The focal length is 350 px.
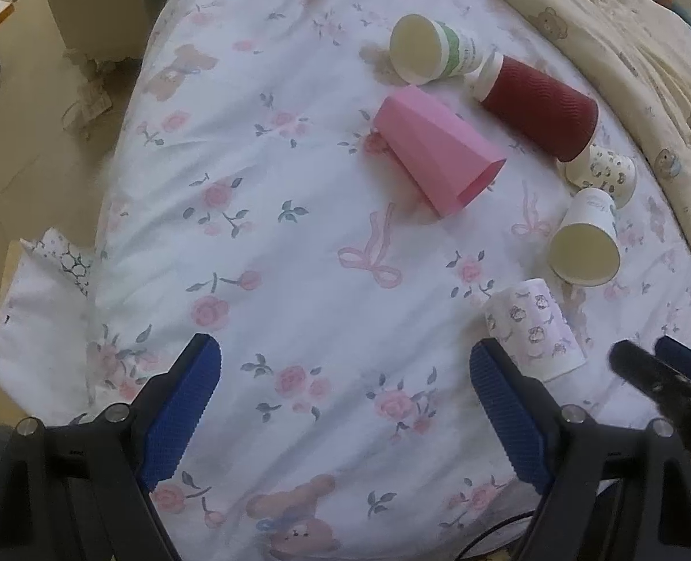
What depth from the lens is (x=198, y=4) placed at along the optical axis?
0.25 meters

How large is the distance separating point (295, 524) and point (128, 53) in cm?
97.7

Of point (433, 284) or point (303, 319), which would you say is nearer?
point (303, 319)

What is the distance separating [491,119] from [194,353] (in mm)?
351

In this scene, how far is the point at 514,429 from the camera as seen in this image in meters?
0.08

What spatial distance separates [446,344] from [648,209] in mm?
387

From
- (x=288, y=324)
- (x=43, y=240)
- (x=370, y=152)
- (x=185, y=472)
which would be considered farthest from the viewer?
(x=43, y=240)

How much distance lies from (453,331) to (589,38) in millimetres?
511

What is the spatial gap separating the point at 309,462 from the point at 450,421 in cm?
10.1

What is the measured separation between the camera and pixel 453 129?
8.97 inches

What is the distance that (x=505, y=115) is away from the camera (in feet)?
1.01

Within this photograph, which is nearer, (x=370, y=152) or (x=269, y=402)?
(x=269, y=402)

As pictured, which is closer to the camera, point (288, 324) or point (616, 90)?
point (288, 324)

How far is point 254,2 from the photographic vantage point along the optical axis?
0.895 feet

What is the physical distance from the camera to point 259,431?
0.19 m

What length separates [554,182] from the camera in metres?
0.32

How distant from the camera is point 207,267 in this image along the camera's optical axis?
200 millimetres

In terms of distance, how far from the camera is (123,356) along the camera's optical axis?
0.17 meters

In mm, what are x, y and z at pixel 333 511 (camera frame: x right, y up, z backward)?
(-7, -142, -184)

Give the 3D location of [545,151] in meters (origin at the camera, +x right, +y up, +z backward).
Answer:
(0.225, 0.139, -0.331)

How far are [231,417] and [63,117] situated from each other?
986 millimetres

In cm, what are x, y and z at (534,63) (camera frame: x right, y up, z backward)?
(27.0, 29.9, -37.9)

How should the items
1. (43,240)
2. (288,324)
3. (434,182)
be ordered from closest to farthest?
(288,324), (434,182), (43,240)
